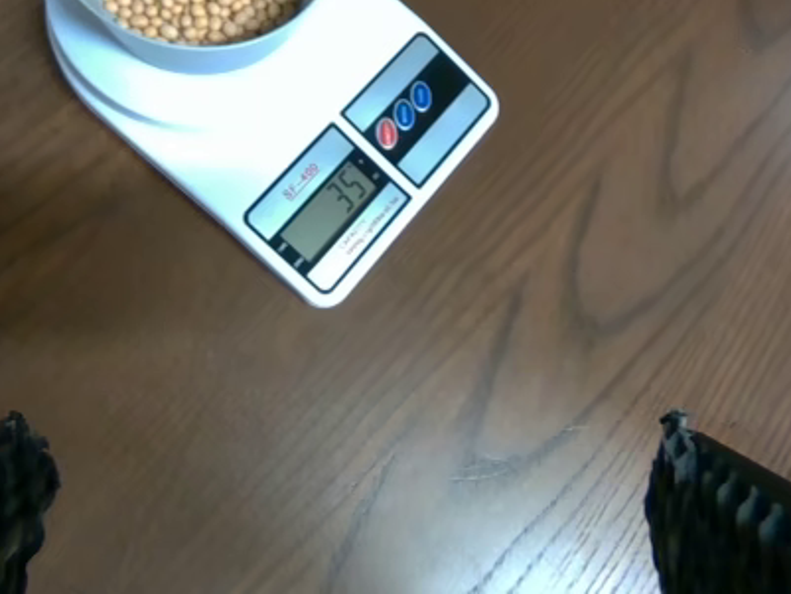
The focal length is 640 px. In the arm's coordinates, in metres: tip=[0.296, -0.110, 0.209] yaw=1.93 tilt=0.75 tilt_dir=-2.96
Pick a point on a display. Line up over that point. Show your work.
Display: pixel (344, 196)
Spot straight below the gripper: (275, 433)
Gap right in the picture ≈ 0.027 m
Gap up in the picture ≈ 0.112 m
Picture right, in the arm's axes = (cos(yaw), sin(yaw)) = (cos(1.93), sin(1.93)) = (-0.352, 0.936)
Picture up, in the arm's axes = (-sin(yaw), cos(yaw)) = (-0.936, -0.352)
Move = gap right × picture right + gap up × picture up = 0.027 × (-0.352, 0.936) + 0.112 × (-0.936, -0.352) = (-0.114, -0.014) m
Target = tip + move = (0.296, -0.110) + (-0.114, -0.014) = (0.182, -0.124) m
Distance to move = √((-0.114)² + (-0.014)²) = 0.115 m
Lined up already (within 0.02 m)? 0.115 ≥ 0.02, so no
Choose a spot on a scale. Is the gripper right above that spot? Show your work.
Scale: pixel (314, 141)
Spot straight below the gripper: (275, 433)
Gap right in the picture ≈ 0.012 m
Gap up in the picture ≈ 0.138 m
Picture right, in the arm's axes = (cos(yaw), sin(yaw)) = (cos(1.93), sin(1.93)) = (-0.352, 0.936)
Picture up, in the arm's axes = (-sin(yaw), cos(yaw)) = (-0.936, -0.352)
Move = gap right × picture right + gap up × picture up = 0.012 × (-0.352, 0.936) + 0.138 × (-0.936, -0.352) = (-0.133, -0.037) m
Target = tip + move = (0.296, -0.110) + (-0.133, -0.037) = (0.163, -0.147) m
Distance to move = √((-0.133)² + (-0.037)²) = 0.138 m
Lined up (within 0.02 m)? 0.138 ≥ 0.02, so no
